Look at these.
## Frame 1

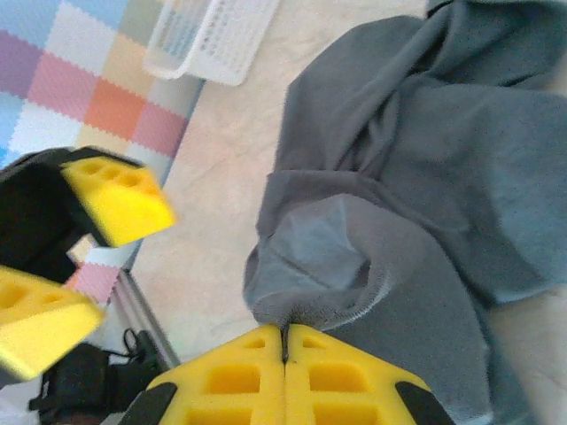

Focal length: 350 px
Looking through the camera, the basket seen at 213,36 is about 46.5 cm away.
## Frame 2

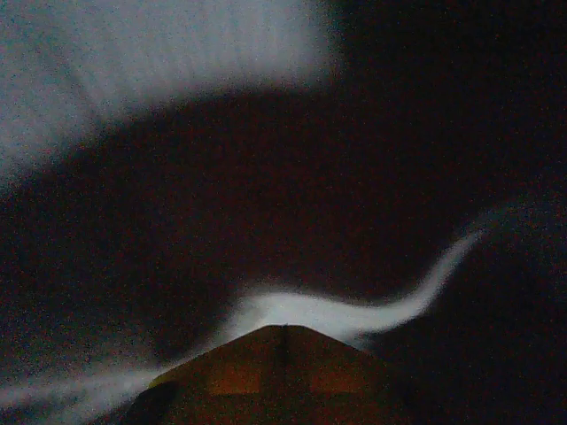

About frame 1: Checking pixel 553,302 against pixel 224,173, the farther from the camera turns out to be pixel 224,173.
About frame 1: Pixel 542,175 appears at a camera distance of 19.2 cm.
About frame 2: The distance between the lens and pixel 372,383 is 6.3 cm.
